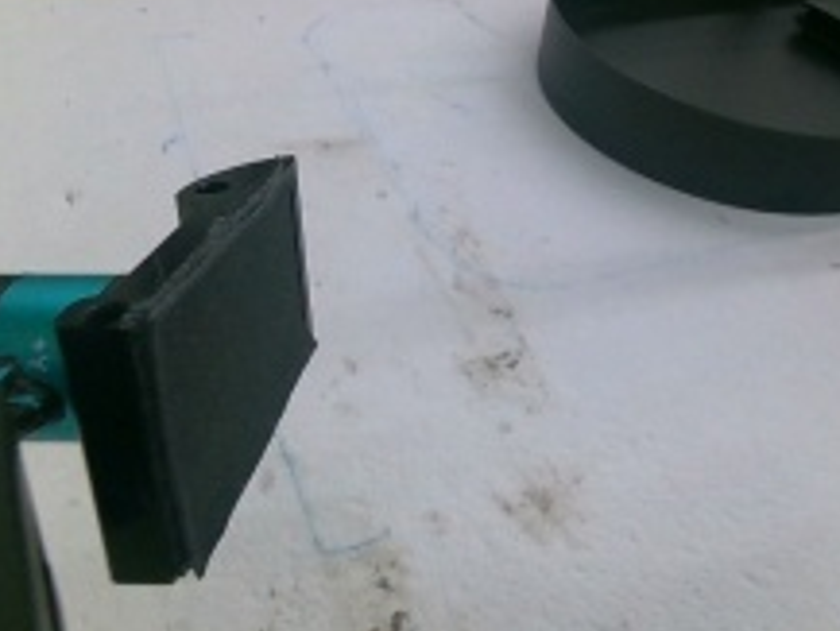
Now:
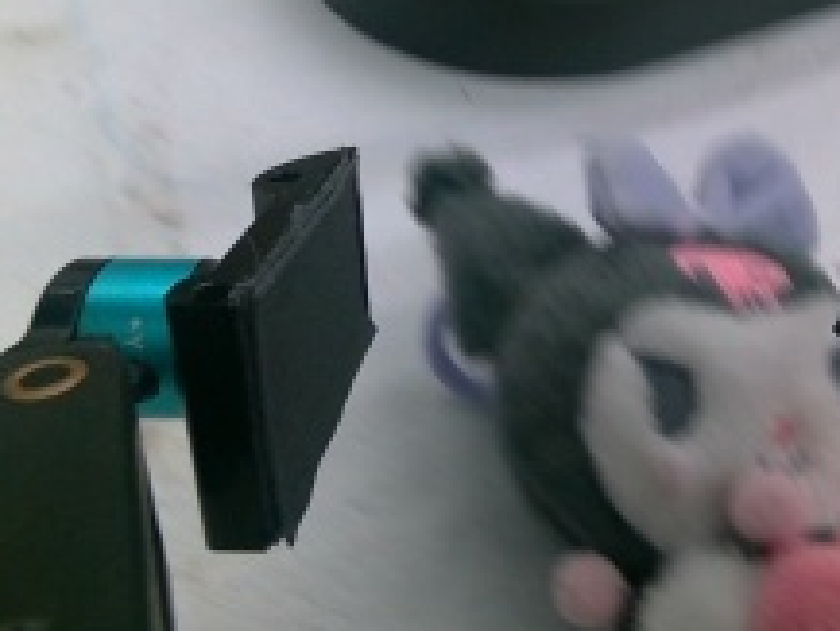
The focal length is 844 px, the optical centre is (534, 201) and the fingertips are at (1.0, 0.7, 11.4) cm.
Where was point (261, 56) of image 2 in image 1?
[534, 174]
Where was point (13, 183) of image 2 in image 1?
[354, 272]
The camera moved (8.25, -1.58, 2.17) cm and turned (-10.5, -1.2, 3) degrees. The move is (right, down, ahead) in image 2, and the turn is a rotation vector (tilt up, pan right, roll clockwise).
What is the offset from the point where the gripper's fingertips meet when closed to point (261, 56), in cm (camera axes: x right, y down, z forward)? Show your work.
Same point in image 1: (534, 174)
Lens distortion: small
With the camera's turn undone = (534, 174) rotated by (10.5, 1.2, -3) degrees = (546, 16)
Parallax in x = 546 - 261 = 285 px
Pixels from centre = 546 - 534 = 12 px
Depth = (focal length * move right - pixels from centre * move ahead) / parallax = (844 * 8.25 - 12 * 2.17) / 285 = (6963 - 26.04) / 285 = 6936.96 / 285 = 24.3 cm
Right of the camera = (x - centre x) * depth / focal length = (261 - 534) * 24.3 / 844 = -7.9 cm
Down from the camera = (y - centre y) * depth / focal length = (56 - 201) * 24.3 / 844 = -4.2 cm
Offset = (right, down, depth) - fingertips = (-7.9, -4.2, 24.3) - (1.0, 0.7, 11.4) = (-8.9, -4.9, 12.9) cm
Between the fingers? no
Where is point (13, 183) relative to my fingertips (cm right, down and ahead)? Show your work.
Same point in image 1: (354, 272)
Lens distortion: small
With the camera's turn undone = (354, 272) rotated by (10.5, 1.2, -3) degrees = (372, 126)
Parallax in x = 372 - 13 = 359 px
Pixels from centre = 372 - 534 = -162 px
Depth = (focal length * move right - pixels from centre * move ahead) / parallax = (844 * 8.25 - (-162) * 2.17) / 359 = (6963 - (-351.54)) / 359 = 7314.54 / 359 = 20.4 cm
Right of the camera = (x - centre x) * depth / focal length = (13 - 534) * 20.4 / 844 = -12.6 cm
Down from the camera = (y - centre y) * depth / focal length = (183 - 201) * 20.4 / 844 = -0.4 cm
Offset = (right, down, depth) - fingertips = (-12.6, -0.4, 20.4) - (1.0, 0.7, 11.4) = (-13.6, -1.1, 9.0) cm
Between the fingers? no
